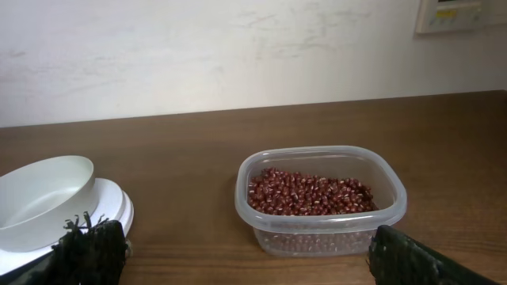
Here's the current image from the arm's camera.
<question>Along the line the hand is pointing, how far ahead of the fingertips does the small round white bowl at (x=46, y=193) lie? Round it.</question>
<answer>Roughly 8 inches</answer>
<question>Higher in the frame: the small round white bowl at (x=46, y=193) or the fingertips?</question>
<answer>The small round white bowl at (x=46, y=193)</answer>
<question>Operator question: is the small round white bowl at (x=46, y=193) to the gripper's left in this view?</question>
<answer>Yes</answer>
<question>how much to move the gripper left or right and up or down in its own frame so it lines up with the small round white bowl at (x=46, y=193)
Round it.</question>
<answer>10 inches to the left, then 5 inches down</answer>
